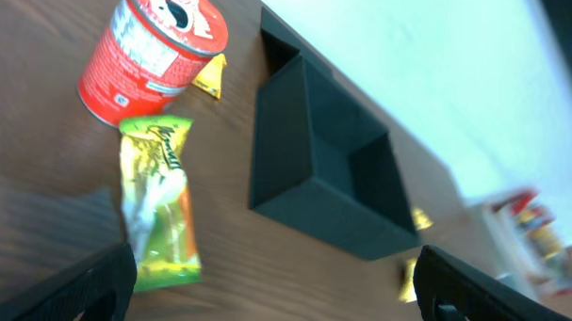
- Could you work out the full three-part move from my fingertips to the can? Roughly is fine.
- left: 6 cm, up: 5 cm, forward: 12 cm
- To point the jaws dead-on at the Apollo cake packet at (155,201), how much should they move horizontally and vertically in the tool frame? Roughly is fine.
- left: 8 cm, down: 5 cm
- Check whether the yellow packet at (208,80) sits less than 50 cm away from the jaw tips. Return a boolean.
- true
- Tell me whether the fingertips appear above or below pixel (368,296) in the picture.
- above
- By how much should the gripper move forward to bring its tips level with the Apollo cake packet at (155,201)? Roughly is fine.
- 10 cm
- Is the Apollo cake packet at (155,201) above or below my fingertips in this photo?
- above
